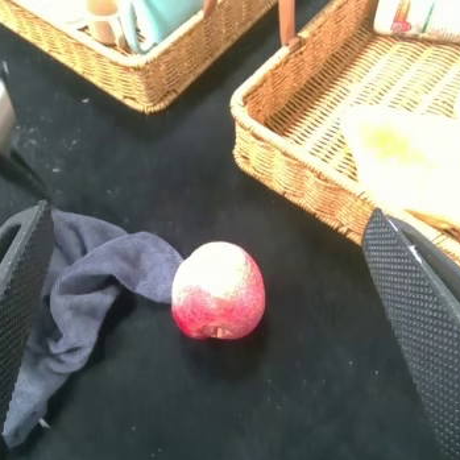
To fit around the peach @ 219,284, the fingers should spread 6.5 centimeters.
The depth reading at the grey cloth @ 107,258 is 34.3 centimeters.
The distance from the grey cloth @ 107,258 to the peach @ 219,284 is 10.1 centimeters.
